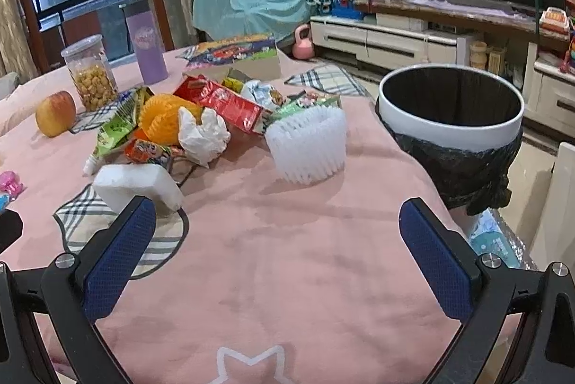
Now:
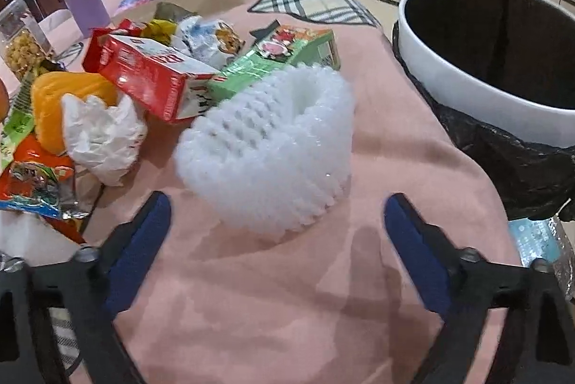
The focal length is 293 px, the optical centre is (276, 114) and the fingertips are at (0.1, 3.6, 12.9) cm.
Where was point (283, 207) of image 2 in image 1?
[314, 161]
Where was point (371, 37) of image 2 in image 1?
[363, 103]
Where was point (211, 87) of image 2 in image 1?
[271, 117]
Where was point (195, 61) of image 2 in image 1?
[261, 104]
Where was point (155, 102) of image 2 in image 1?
[240, 120]
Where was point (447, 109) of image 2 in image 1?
[399, 135]
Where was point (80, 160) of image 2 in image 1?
[192, 142]
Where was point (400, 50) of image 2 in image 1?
[379, 109]
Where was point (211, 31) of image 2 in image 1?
[267, 90]
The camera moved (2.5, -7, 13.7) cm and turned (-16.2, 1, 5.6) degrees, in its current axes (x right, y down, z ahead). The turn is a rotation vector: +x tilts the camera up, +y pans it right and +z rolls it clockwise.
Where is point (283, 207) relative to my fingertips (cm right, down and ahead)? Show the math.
In image 1: (314, 161)
Lens distortion: small
With the camera's turn undone = (314, 161) rotated by (16.2, -1, -5.6) degrees = (309, 74)
Parallax in y = 74 - 207 = -133 px
Pixels from centre = 74 - 114 = -40 px
Depth = (focal length * move down - pixels from centre * move ahead) / parallax = (293 * (-7) - (-40) * 13.7) / (-133) = (-2051 - (-548)) / (-133) = -1503 / (-133) = 11.3 cm
Right of the camera = (x - centre x) * depth / focal length = (283 - 276) * 11.3 / 293 = 0.3 cm
Down from the camera = (y - centre y) * depth / focal length = (207 - 114) * 11.3 / 293 = 3.6 cm
Offset = (right, down, depth) - fingertips = (0.3, 3.6, 11.3) - (0.1, 3.6, 12.9) = (0.2, 0.0, -1.6) cm
Between the fingers? yes
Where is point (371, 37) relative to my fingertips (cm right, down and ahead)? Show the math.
In image 1: (363, 103)
Lens distortion: too large to triangulate
Estimated depth ≈ 22.3 cm
Right of the camera ≈ 7.8 cm
Down from the camera ≈ -6.3 cm
Offset = (right, down, depth) - fingertips = (7.8, -6.3, 22.3) - (0.1, 3.6, 12.9) = (7.7, -9.9, 9.4) cm
Between the fingers? no
